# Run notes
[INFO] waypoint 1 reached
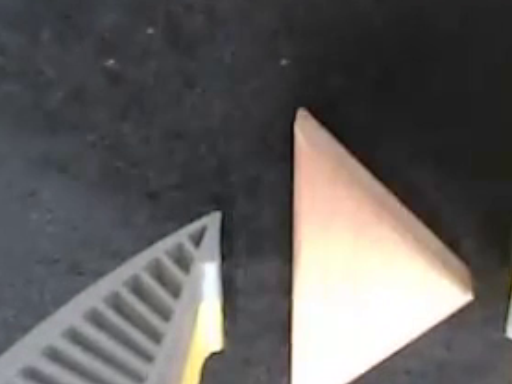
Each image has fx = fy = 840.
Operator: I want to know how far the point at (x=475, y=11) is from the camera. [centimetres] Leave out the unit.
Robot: 10.3
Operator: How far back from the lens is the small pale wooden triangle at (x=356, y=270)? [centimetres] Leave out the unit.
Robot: 11.8
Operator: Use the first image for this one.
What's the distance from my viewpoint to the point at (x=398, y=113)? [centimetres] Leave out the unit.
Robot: 11.1
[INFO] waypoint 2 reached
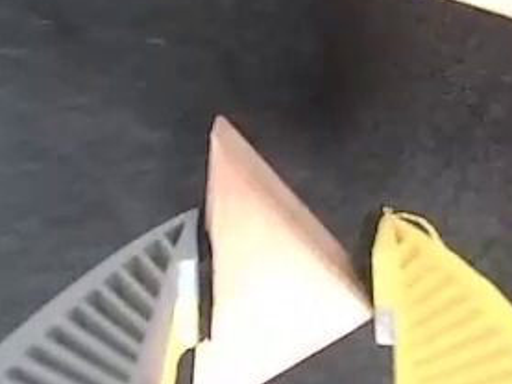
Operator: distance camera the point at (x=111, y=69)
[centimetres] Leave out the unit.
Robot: 12.8
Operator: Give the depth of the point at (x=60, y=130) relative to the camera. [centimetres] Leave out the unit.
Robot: 13.5
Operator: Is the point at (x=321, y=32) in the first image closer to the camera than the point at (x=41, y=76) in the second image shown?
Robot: yes
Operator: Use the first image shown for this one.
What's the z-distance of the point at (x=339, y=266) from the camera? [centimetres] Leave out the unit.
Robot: 11.8
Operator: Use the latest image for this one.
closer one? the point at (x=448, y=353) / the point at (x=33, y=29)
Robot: point at (x=448, y=353)
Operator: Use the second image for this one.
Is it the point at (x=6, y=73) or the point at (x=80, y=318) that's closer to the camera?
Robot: point at (x=80, y=318)
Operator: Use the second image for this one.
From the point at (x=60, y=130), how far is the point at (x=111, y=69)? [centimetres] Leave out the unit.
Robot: 1.4
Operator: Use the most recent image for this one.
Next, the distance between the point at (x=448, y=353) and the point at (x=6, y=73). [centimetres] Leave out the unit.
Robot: 7.7
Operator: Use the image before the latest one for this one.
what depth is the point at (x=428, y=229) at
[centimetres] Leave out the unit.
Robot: 11.9
